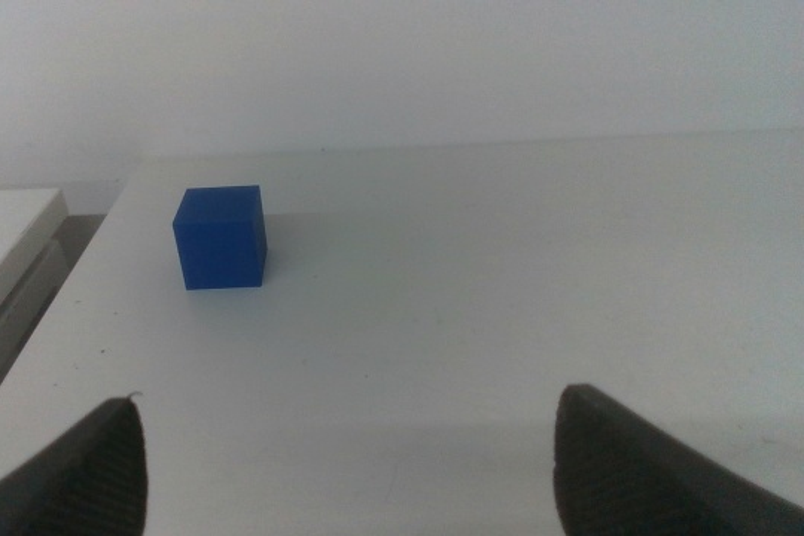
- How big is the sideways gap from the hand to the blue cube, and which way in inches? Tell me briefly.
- 2.7 inches left, roughly.
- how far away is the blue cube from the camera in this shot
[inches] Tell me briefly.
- It's roughly 16.1 inches from the lens.
